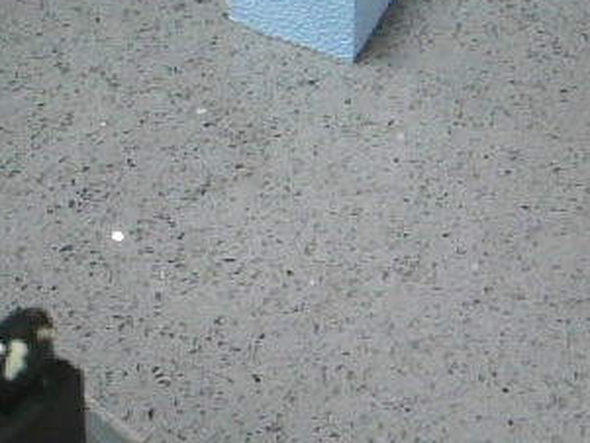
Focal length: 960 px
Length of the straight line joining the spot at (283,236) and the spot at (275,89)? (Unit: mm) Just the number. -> 70
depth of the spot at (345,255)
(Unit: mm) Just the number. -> 350
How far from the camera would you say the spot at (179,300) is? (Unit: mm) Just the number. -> 343
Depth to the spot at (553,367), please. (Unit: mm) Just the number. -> 326
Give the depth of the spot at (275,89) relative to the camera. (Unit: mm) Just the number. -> 392
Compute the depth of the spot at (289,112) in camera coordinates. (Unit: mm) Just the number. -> 386
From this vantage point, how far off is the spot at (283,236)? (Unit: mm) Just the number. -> 356
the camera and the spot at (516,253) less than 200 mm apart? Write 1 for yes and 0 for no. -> 0
